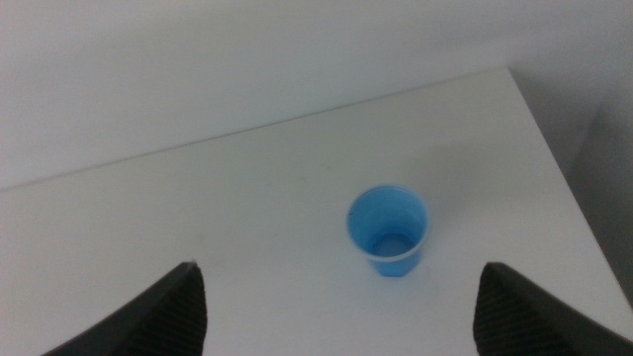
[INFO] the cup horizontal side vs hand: right
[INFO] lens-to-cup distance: 0.437 m
